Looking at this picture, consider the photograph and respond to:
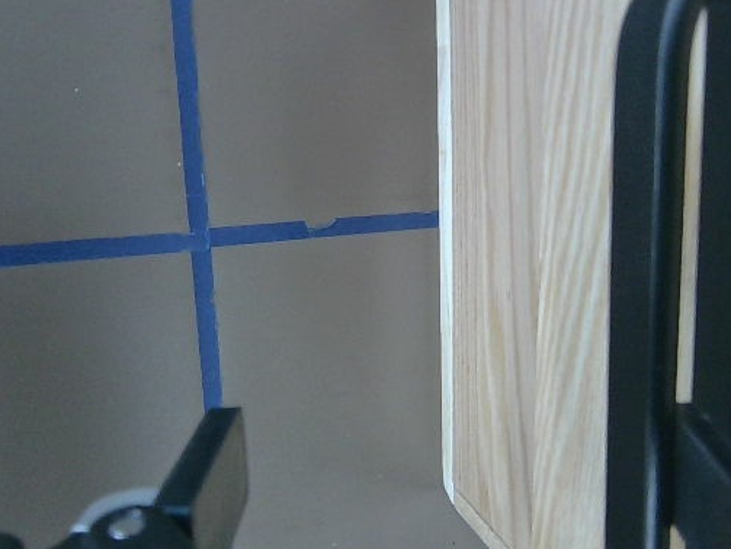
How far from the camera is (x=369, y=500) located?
0.40 m

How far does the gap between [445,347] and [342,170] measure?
0.12 meters

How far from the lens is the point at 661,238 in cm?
12.1

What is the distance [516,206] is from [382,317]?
11.5 centimetres

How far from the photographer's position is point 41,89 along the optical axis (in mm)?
302

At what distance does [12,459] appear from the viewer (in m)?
0.34

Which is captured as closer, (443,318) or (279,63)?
(279,63)

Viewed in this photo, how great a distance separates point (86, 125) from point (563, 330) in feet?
0.74

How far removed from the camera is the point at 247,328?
35.6cm

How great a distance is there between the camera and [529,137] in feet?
0.91

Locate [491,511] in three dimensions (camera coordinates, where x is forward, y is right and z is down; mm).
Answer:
(356, 66, 125)

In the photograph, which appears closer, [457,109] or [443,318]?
[457,109]

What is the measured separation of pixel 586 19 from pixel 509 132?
76 mm

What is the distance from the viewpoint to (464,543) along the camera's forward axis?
1.422 feet

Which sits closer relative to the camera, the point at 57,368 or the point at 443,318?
the point at 57,368

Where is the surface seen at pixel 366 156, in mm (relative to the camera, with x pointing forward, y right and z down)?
(355, 1, -62)

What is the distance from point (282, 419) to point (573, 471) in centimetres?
17.5

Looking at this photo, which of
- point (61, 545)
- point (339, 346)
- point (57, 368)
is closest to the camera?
point (61, 545)

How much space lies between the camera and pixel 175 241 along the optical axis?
0.34 metres

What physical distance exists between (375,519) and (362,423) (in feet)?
0.21

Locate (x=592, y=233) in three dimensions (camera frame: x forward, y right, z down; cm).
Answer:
(23.0, 7.8, -1.4)

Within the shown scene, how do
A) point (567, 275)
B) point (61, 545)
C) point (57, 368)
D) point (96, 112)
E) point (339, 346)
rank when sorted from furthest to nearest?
point (339, 346) > point (57, 368) > point (96, 112) > point (567, 275) > point (61, 545)

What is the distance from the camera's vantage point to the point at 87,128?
31.1cm
